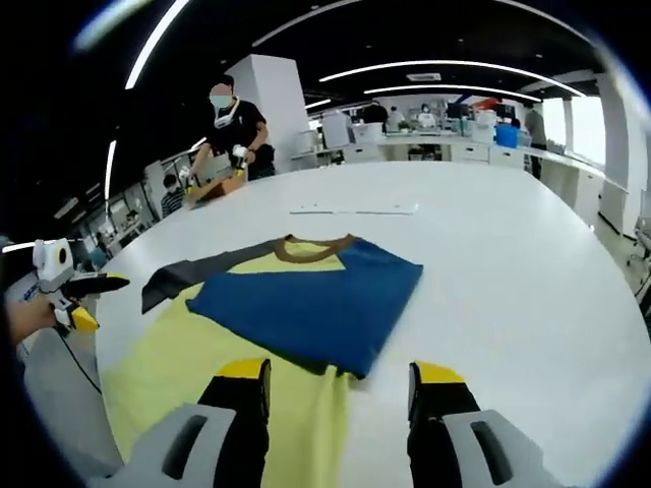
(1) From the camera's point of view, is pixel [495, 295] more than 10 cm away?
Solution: Yes.
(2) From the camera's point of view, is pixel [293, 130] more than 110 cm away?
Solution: Yes.
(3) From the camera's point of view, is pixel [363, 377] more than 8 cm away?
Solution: Yes.
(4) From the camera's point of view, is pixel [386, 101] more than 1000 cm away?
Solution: No.
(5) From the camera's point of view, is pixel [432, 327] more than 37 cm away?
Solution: No.
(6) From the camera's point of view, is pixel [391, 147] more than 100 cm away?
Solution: Yes.
